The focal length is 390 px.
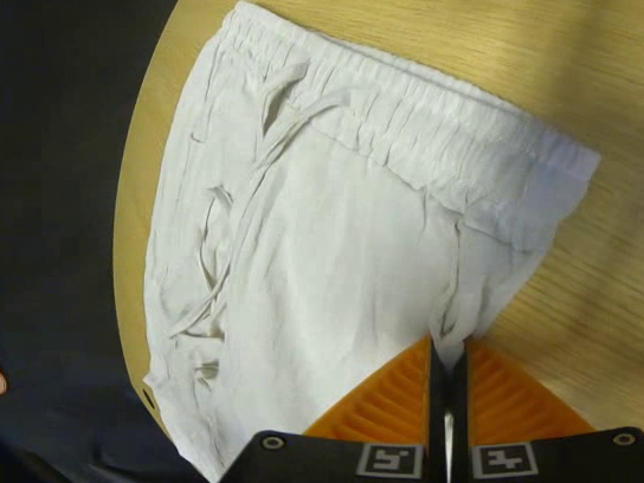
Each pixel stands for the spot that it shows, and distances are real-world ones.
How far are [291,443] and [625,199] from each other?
0.414ft

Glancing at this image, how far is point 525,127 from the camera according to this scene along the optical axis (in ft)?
0.372

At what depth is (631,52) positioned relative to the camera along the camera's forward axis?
0.080 metres

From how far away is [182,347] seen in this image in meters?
0.336

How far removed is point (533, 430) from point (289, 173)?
17.3cm

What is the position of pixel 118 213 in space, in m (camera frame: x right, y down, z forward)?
(-0.341, -0.033, 0.564)

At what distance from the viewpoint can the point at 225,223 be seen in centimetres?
25.3

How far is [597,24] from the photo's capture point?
87 millimetres

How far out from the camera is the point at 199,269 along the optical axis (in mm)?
289

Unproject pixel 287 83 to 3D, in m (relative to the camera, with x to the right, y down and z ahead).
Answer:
(-0.025, -0.100, 0.201)

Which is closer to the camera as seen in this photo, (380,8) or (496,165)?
(496,165)

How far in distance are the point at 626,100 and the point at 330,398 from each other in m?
0.205

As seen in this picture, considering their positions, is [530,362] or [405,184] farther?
[405,184]

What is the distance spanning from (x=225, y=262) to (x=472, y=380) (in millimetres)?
188

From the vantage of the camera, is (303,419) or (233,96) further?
(233,96)

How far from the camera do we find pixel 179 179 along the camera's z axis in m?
0.320

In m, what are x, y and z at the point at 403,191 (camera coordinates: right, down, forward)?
(0.033, -0.023, 0.152)

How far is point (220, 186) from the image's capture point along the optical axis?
0.258 m

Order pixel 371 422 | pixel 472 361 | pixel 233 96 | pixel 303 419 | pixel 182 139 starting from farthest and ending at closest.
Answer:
pixel 182 139, pixel 233 96, pixel 303 419, pixel 472 361, pixel 371 422

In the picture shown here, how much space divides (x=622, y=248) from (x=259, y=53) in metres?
0.244

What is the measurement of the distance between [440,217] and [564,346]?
73mm

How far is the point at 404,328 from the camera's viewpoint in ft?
0.508

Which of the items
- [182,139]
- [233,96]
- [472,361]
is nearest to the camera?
[472,361]
